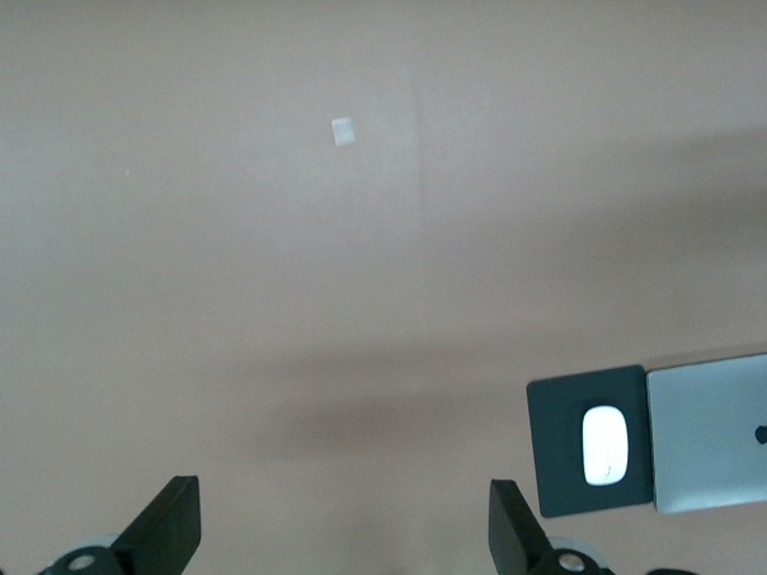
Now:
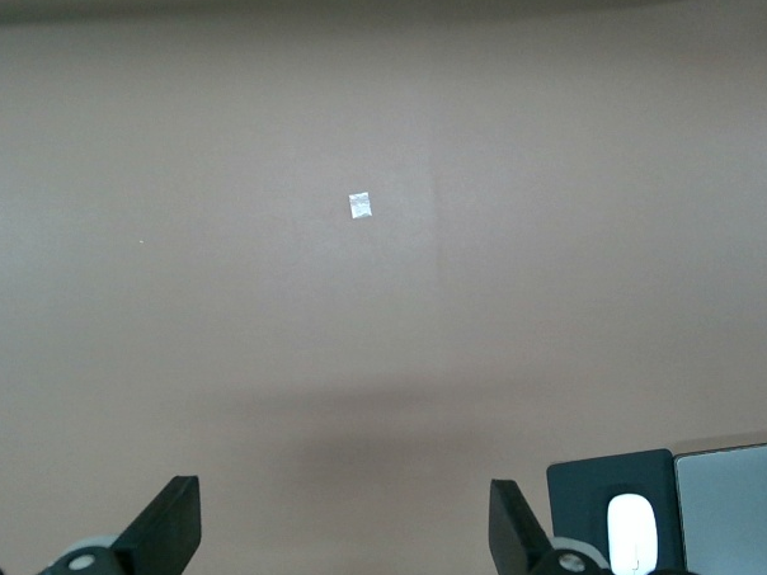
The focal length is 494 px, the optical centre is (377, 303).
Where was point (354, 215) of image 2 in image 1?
[338, 141]
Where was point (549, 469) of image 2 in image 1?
[529, 385]
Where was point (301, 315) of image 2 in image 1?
[288, 242]
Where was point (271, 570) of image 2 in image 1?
[269, 484]
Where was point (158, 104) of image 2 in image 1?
[134, 29]
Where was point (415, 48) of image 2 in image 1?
out of view
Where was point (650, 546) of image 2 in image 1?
[621, 453]
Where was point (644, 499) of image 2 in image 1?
[617, 410]
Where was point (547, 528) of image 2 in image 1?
[527, 440]
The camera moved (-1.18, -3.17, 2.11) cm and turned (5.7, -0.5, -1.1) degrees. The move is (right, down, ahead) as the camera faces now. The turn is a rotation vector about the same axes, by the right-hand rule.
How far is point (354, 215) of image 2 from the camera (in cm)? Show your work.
In image 1: (338, 141)
Lens distortion: small
Corrected for the turn = (338, 141) rotated by (-5.7, 0.5, 1.1) degrees = (346, 193)
Disparity in y = 193 - 215 = -22 px
Pixels from centre = 193 - 303 = -110 px
Depth = (focal length * move down - pixels from centre * move ahead) / disparity = (494 * (-3.17) - (-110) * 2.11) / (-22) = (-1565.98 - (-232.1)) / (-22) = -1333.88 / (-22) = 60.6 cm
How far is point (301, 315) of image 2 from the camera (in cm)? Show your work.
In image 1: (288, 242)
Lens distortion: small
Corrected for the turn = (288, 242) rotated by (-5.7, 0.5, 1.1) degrees = (294, 290)
Disparity in y = 290 - 315 = -25 px
Pixels from centre = 290 - 303 = -13 px
Depth = (focal length * move down - pixels from centre * move ahead) / disparity = (494 * (-3.17) - (-13) * 2.11) / (-25) = (-1565.98 - (-27.43)) / (-25) = -1538.55 / (-25) = 61.5 cm
